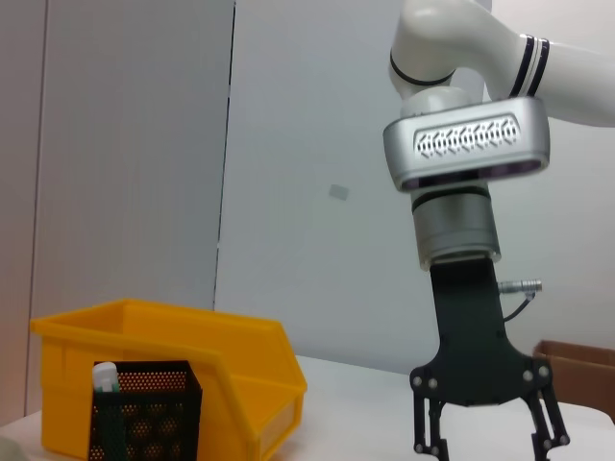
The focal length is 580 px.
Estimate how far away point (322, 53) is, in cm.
92.3
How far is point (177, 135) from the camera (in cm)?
83.5
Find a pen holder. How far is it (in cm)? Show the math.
Pixel: (145, 423)
Edge pixels: (91, 410), (200, 410)
Apparent size = 200 − 91 = 109 px
True size ≈ 7.1 cm
Depth = focal length × true size ÷ apparent size = 580 × 7.1 ÷ 109 = 37.8 cm
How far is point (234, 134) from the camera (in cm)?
97.0
